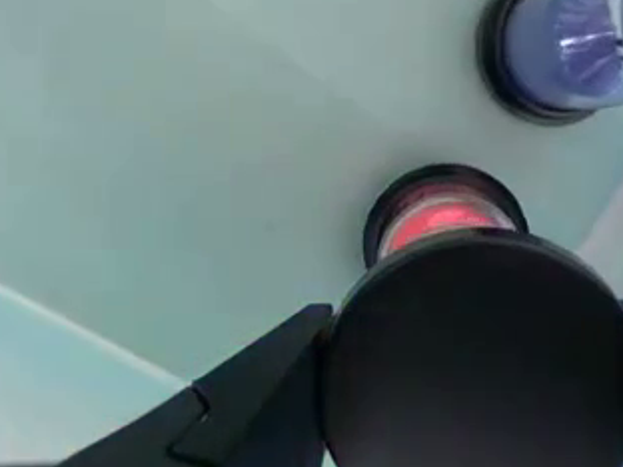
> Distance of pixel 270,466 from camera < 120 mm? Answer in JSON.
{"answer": true}
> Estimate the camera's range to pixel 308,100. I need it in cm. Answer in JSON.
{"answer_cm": 17.9}
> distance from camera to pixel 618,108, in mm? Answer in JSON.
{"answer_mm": 186}
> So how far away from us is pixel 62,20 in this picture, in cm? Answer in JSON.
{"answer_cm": 17.1}
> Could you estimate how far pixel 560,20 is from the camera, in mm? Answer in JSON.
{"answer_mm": 150}
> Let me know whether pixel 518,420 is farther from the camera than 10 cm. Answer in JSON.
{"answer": false}
